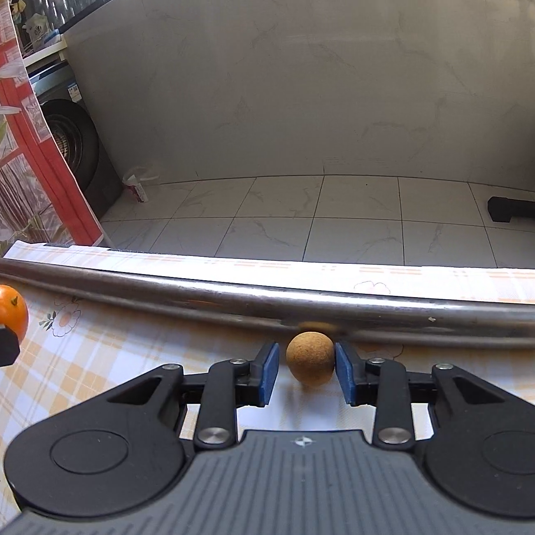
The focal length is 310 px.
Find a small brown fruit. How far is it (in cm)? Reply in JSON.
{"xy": [309, 353], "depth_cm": 13.4}
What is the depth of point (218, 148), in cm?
120.7
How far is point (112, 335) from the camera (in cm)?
20.6
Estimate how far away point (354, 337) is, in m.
0.17
